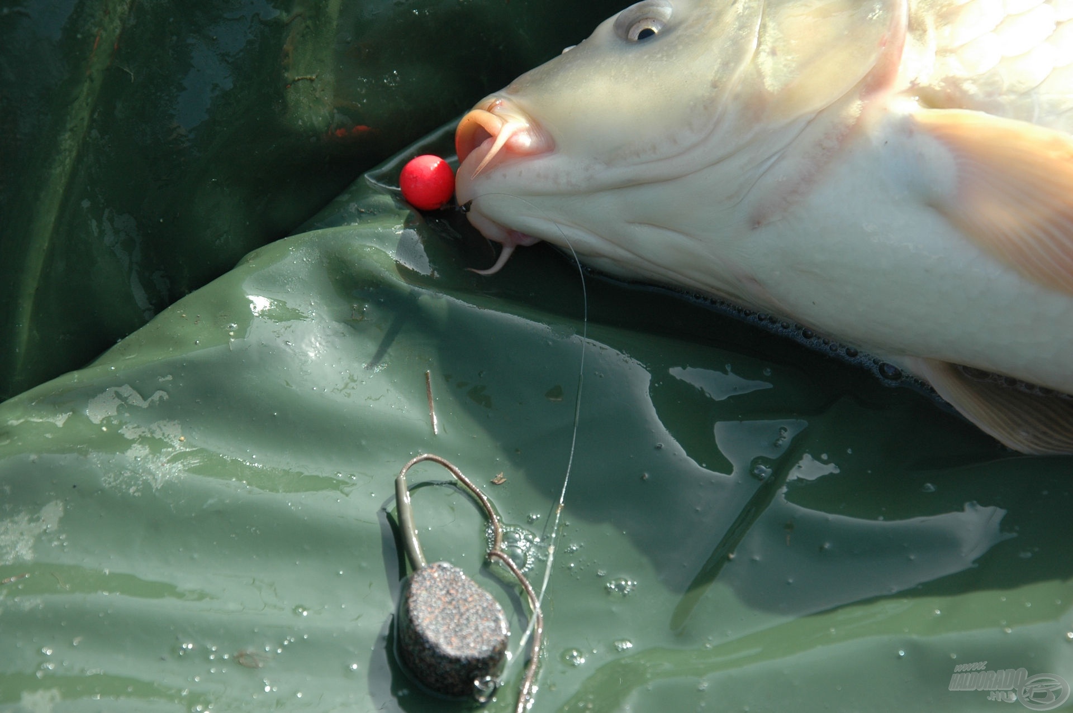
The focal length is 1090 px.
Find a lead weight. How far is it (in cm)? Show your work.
Location: (446, 621)
Edge pixels: (395, 482), (474, 694)
Apparent size = √((474 - 395)² + (694 - 482)²) = 226 px
Physical size ≈ 7.0 cm
Depth = focal length × physical size / apparent size = 1090 × 7.0 / 226 = 33.8 cm
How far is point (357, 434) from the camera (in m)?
0.398
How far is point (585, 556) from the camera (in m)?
0.377
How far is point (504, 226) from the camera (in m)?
0.458
